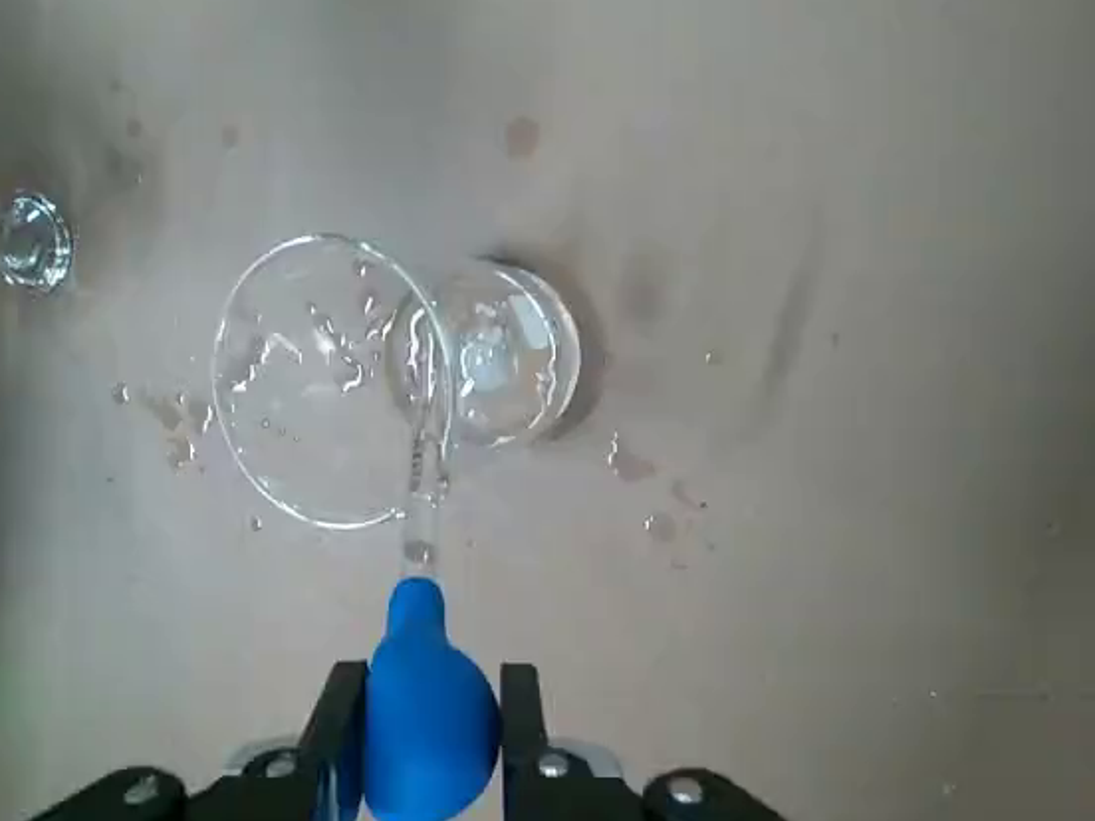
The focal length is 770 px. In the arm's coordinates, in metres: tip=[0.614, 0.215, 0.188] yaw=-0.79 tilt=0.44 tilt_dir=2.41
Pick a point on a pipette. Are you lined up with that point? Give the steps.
Pipette: pixel (429, 718)
Where the gripper would land: (649, 502)
Offset right in the image ≈ 0.009 m, after correcting for the viewing angle (in raw pixels, the point is left of the landing spot)
Offset up in the image ≈ 0.008 m, after correcting for the viewing angle (in raw pixels, the point is below the landing spot)
Image right, in the arm's axes = (cos(yaw), sin(yaw)) = (cos(-0.79), sin(-0.79)) = (0.704, -0.710)
Image up, in the arm's axes = (-sin(yaw), cos(yaw)) = (0.710, 0.704)
Move = offset right · image right + offset up · image up = 0.009 · (0.704, -0.710) + 0.008 · (0.710, 0.704) = (0.012, -0.001) m
Goal = tip + move = (0.614, 0.215) + (0.012, -0.001) = (0.626, 0.214) m
Distance to move = √(0.012² + (-0.001)²) = 0.012 m
Lined up (within 0.02 m)? 0.012 < 0.02, so yes
